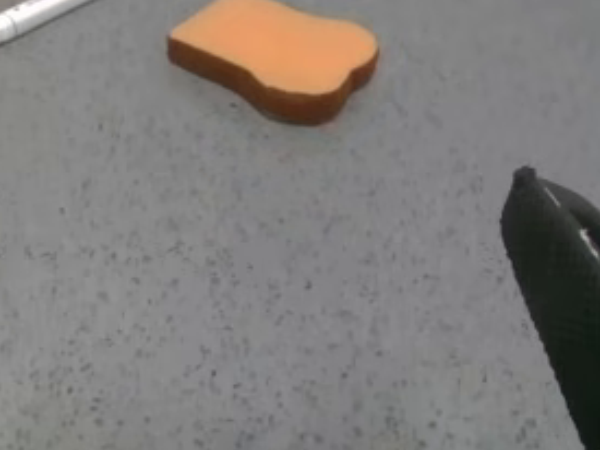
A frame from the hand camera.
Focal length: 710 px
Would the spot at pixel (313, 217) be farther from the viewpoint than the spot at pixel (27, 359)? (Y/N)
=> Y.
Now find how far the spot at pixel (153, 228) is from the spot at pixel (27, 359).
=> 3.6 inches.
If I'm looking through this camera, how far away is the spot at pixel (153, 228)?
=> 13.5 inches.
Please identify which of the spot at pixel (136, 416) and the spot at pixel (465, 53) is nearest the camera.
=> The spot at pixel (136, 416).
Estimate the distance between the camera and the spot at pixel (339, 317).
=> 12.7 inches.
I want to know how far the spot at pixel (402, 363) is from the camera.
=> 12.2 inches.
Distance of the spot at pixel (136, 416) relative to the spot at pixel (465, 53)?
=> 13.4 inches.
